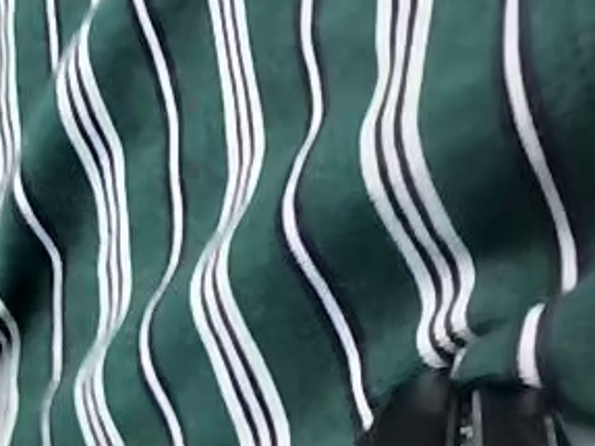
<question>The T-shirt located at <287, 115> or point <36, 411>: which one is farther away from the camera?</question>
<answer>Point <36, 411></answer>
<question>camera-to-point <322, 158> minus camera-to-point <492, 440>? In mm, please.</question>
<answer>49 millimeters</answer>
<question>Say which is more distant from the camera: point <63, 75> or point <446, 235>.</question>
<answer>Point <63, 75></answer>
<question>How far away does point <341, 196> sit from the point where this was shot? In mm, please.</question>
<answer>108 millimeters</answer>
<question>Less than 40 millimeters between the lens and point <542, 156>? Write 1 for yes and 0 for no.</question>
<answer>0</answer>
<question>What is the Euclidean distance between the T-shirt located at <287, 115> and point <36, 411>? In mm, please.</question>
<answer>97 millimeters</answer>
